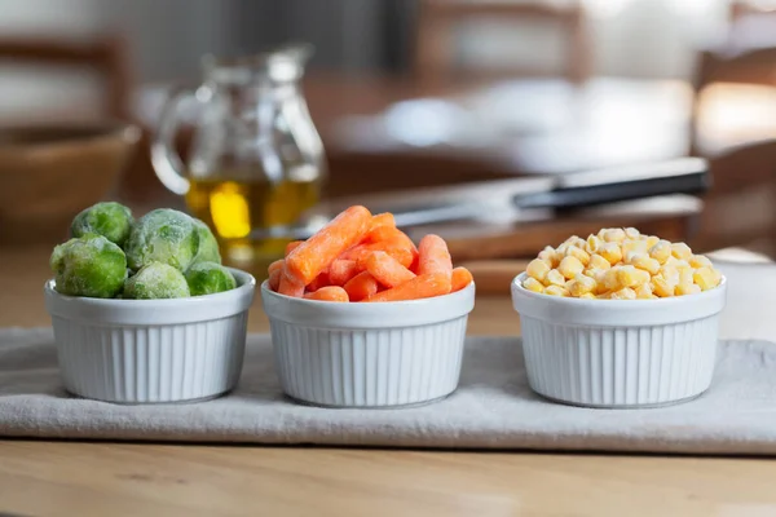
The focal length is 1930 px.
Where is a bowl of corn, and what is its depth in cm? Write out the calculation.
Location: (620, 321)
Opposite edges: (521, 318), (715, 321)
Apparent size = sqrt((715 - 521)^2 + (321 - 318)^2) = 194 px
Real size: about 8.3 cm
Depth = focal length * real size / apparent size = 1930 * 8.3 / 194 = 82.6 cm
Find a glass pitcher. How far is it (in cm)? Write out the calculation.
Location: (247, 151)
Opposite edges: (245, 260), (247, 58)
Apparent size = sqrt((247 - 245)^2 + (260 - 58)^2) = 202 px
Real size: about 12.6 cm
Depth = focal length * real size / apparent size = 1930 * 12.6 / 202 = 120.4 cm
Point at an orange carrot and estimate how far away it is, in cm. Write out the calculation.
Location: (327, 244)
Opposite edges: (289, 275), (367, 211)
Apparent size = sqrt((367 - 289)^2 + (275 - 211)^2) = 101 px
Real size: about 4.4 cm
Depth = focal length * real size / apparent size = 1930 * 4.4 / 101 = 84.1 cm
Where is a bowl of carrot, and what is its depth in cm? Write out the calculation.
Location: (367, 314)
Opposite edges: (261, 299), (463, 327)
Apparent size = sqrt((463 - 261)^2 + (327 - 299)^2) = 204 px
Real size: about 8.7 cm
Depth = focal length * real size / apparent size = 1930 * 8.7 / 204 = 82.3 cm
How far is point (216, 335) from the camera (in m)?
0.84
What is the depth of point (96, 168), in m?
1.30
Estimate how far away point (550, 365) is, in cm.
83.3
